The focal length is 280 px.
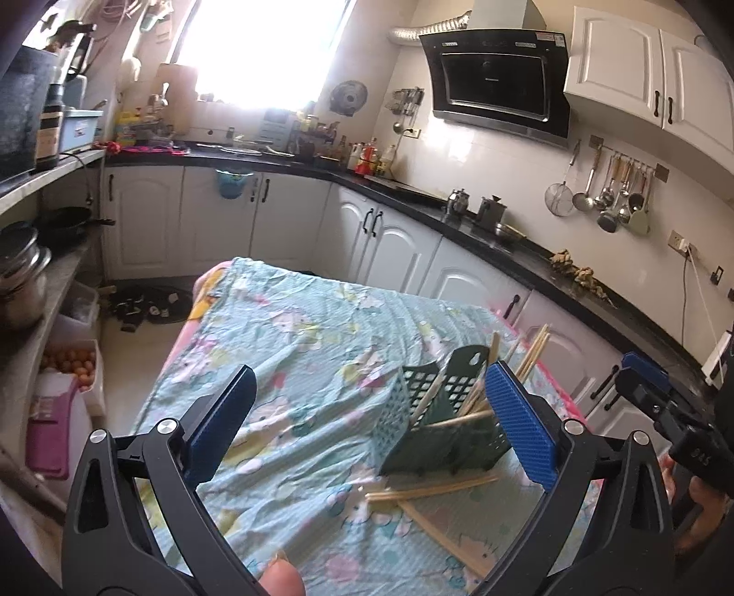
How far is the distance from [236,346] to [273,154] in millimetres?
1550

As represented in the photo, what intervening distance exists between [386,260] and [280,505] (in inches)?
44.03

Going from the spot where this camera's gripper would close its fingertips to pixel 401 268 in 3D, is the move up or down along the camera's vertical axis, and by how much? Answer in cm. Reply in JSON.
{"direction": "up", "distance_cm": 13.5}

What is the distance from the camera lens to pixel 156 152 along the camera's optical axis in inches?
35.04

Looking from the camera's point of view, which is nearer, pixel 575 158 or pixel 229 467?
pixel 229 467

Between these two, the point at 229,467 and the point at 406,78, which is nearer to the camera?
the point at 229,467

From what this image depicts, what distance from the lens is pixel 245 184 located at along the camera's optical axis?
3.856 feet

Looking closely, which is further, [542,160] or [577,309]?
[542,160]

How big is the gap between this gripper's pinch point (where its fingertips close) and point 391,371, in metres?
0.35

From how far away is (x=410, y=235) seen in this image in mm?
1133

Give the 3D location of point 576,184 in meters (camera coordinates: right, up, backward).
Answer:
(0.992, 0.508, -0.992)

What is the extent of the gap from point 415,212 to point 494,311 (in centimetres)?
48.5

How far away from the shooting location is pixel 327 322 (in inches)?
21.07

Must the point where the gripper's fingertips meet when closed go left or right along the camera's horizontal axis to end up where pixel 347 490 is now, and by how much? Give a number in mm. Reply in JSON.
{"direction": "left", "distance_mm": 21}

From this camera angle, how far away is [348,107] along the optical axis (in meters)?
1.80

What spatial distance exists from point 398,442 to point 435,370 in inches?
3.69

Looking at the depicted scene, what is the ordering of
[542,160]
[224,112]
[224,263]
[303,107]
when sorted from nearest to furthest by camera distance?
[224,263] < [542,160] < [224,112] < [303,107]

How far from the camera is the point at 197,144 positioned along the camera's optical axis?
130.2 centimetres

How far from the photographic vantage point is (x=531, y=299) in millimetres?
756

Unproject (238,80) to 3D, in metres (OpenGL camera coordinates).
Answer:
(-0.846, 1.392, -1.333)

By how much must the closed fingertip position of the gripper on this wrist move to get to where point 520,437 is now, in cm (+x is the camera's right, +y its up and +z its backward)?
(5.2, -1.4, 5.5)

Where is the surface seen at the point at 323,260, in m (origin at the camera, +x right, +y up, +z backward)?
(-0.257, 0.191, -1.676)

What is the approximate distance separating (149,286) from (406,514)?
152.8 centimetres

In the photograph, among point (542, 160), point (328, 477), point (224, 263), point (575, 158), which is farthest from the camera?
point (542, 160)

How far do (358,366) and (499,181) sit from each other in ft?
4.41

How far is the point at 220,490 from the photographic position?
0.21 meters

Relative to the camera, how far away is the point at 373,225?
130.7cm
